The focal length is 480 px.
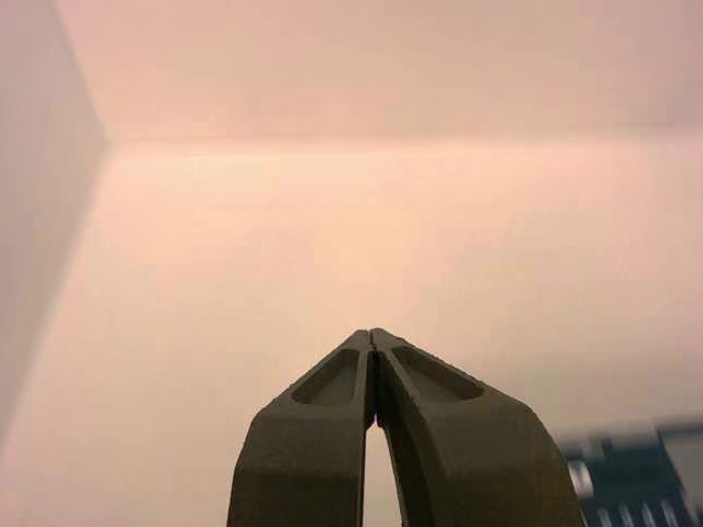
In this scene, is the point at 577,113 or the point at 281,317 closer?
the point at 281,317

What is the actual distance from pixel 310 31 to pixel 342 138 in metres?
0.15

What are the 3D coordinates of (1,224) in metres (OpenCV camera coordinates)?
(-0.315, -0.035, 0.417)

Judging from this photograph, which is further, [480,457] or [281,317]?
[281,317]

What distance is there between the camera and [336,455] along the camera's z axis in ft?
0.24

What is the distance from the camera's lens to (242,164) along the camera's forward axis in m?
0.63

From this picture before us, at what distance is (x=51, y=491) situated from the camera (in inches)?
15.22

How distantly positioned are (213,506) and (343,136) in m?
0.48

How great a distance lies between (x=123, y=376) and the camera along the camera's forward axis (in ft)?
1.47

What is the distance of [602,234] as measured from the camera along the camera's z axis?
1.906 feet

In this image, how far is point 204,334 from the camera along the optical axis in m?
0.48

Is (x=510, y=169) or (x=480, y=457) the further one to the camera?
(x=510, y=169)

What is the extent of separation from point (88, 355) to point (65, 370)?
0.02 meters

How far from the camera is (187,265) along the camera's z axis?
1.743 ft

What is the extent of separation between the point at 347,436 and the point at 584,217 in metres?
0.60

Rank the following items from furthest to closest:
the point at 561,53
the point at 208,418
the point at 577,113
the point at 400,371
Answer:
the point at 577,113
the point at 561,53
the point at 208,418
the point at 400,371

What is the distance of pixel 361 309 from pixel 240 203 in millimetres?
212

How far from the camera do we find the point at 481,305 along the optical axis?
515mm

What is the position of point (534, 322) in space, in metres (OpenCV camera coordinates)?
(0.192, 0.062, 0.505)

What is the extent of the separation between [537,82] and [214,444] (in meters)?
0.57

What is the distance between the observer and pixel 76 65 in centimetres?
55.2

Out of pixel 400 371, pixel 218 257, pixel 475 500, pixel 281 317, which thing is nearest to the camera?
pixel 475 500

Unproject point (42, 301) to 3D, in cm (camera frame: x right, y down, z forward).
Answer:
(-31.7, 3.9, 47.6)
